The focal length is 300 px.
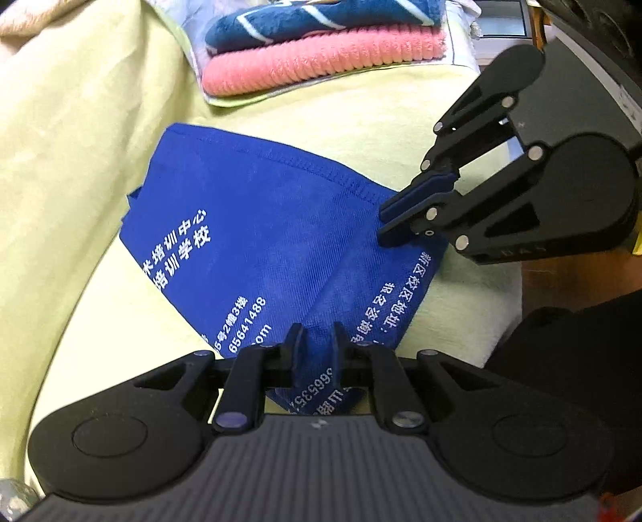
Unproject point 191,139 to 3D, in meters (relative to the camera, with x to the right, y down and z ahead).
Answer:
(-0.139, -0.126, 0.277)

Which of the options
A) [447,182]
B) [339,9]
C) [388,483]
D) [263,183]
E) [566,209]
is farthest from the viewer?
[339,9]

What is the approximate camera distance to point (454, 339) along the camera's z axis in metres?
0.159

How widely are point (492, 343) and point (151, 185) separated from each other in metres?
0.349

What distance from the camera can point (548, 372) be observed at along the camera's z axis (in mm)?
127

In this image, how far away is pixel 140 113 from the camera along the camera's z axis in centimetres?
42.6

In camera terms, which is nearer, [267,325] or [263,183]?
[267,325]

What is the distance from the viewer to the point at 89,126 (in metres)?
0.343

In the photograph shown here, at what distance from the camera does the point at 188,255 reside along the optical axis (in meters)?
0.237

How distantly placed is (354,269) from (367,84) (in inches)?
13.96

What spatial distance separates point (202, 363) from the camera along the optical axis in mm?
84

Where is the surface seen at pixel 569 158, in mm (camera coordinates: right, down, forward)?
(102, -42, 89)

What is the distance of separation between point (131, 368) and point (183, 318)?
80 mm

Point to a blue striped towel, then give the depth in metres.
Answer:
(305,24), 0.393 metres

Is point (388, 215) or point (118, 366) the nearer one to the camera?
point (388, 215)

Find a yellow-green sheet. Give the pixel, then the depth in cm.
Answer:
[80,168], 34.2 cm

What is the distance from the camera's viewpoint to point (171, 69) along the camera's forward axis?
45.4cm

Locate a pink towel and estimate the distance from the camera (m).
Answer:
[321, 65], 0.436 m

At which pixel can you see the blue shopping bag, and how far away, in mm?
(261, 224), 217 mm

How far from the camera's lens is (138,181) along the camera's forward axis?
45.3cm
